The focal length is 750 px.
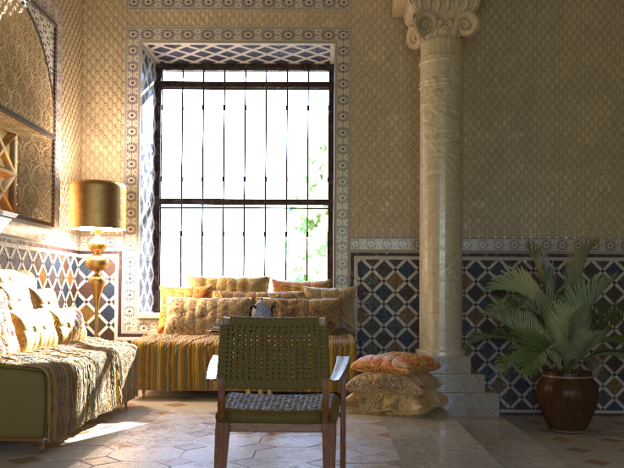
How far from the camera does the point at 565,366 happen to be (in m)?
9.13

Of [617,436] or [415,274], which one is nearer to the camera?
[617,436]

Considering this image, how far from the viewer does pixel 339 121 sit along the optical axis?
10.9 m

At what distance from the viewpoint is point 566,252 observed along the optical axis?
10.7m

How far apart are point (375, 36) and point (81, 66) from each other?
4.28m

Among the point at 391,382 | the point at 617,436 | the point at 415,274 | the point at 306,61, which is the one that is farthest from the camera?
the point at 306,61

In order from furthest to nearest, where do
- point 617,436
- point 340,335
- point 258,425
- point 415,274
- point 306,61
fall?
point 306,61 > point 415,274 > point 340,335 > point 617,436 > point 258,425

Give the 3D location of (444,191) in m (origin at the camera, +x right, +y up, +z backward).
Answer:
(1.75, 0.55, -9.89)

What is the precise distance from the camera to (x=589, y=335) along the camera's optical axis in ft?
28.1

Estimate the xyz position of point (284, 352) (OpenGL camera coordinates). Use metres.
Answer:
(-0.16, -0.69, -4.30)

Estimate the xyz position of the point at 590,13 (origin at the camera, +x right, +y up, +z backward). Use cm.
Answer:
(403, 319, -1098)

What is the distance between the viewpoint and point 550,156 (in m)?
10.8

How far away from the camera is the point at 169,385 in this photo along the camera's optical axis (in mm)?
9353

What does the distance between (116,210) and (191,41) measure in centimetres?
285

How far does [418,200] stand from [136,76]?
4464 mm

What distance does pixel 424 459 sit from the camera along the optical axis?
6.01 meters

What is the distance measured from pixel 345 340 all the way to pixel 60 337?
350cm

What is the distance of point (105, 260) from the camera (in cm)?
999

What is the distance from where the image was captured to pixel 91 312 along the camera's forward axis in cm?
1080

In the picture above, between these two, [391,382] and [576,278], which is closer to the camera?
[391,382]

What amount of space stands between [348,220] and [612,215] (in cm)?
379

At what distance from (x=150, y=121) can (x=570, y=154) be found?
246 inches
